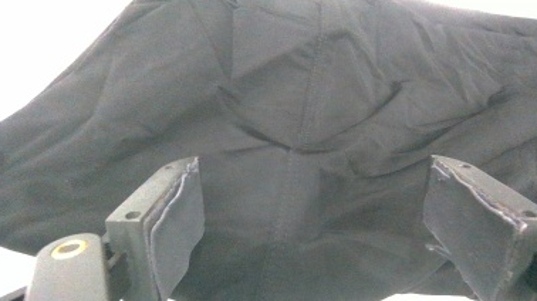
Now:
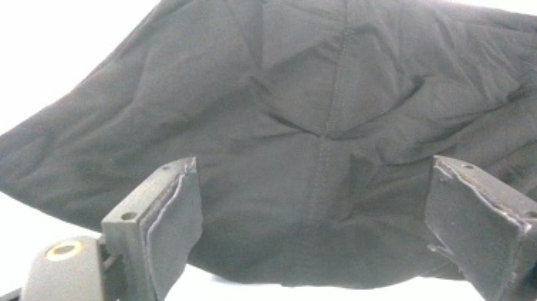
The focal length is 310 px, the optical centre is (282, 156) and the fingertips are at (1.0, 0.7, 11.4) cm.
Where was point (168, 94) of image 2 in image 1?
[131, 107]
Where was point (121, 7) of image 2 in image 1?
[86, 14]
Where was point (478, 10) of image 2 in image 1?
[456, 12]
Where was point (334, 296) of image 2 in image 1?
out of view
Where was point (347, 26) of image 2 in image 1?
[321, 31]
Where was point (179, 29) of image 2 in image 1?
[145, 36]
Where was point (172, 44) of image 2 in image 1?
[137, 53]
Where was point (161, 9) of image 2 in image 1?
[126, 15]
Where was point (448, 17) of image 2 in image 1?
[426, 20]
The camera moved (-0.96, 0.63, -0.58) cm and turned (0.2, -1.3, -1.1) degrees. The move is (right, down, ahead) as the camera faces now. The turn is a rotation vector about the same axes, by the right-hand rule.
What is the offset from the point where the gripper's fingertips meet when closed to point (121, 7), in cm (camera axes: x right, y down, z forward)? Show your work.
Match in image 1: (86, 14)
Lens distortion: small
Corrected for the turn = (86, 14) rotated by (-0.2, 1.3, 1.1) degrees = (99, 14)
Parallax in x = 99 - 121 = -22 px
Pixels from centre = 99 - 282 = -183 px
Depth = (focal length * move right - pixels from centre * move ahead) / parallax = (310 * (-0.96) - (-183) * (-0.58)) / (-22) = (-297.6 - 106.14) / (-22) = -403.74 / (-22) = 18.4 cm
Right of the camera ~ -9.7 cm
Down from the camera ~ -9.0 cm
From the fingertips = (right, down, depth) - fingertips = (-9.7, -9.0, 18.4) - (1.0, 0.7, 11.4) = (-10.7, -9.7, 7.0) cm
Between the fingers? no
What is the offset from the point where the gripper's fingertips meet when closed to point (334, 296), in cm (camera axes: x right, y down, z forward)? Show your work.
Match in image 1: out of view, so can't triangulate
Depth ~ 12.9 cm
Right of the camera = (x - centre x) * depth / focal length = (334 - 282) * 12.9 / 310 = 2.2 cm
Down from the camera = (y - centre y) * depth / focal length = (296 - 156) * 12.9 / 310 = 5.8 cm
From the fingertips = (right, down, depth) - fingertips = (2.2, 5.8, 12.9) - (1.0, 0.7, 11.4) = (1.2, 5.1, 1.5) cm
Between the fingers? no
